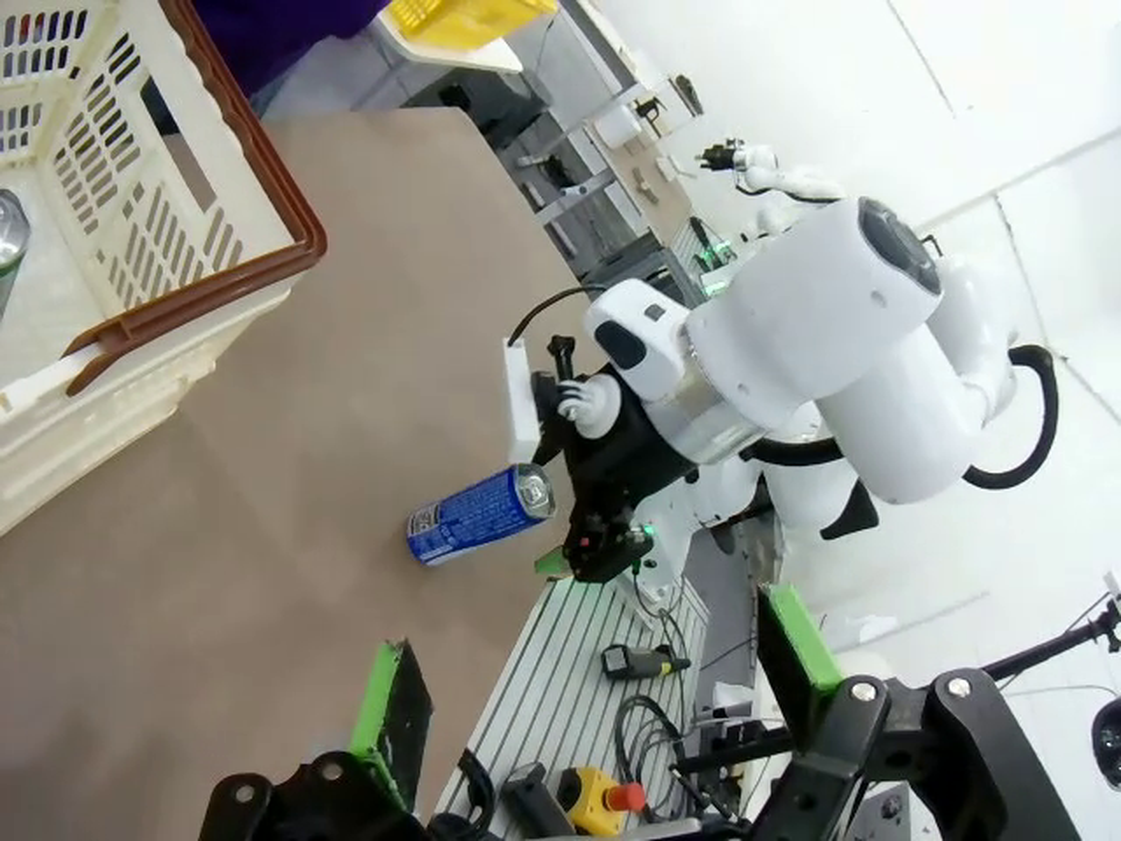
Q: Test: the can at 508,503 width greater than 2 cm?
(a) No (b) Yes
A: (b)
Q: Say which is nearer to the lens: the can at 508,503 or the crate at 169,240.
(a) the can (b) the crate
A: (b)
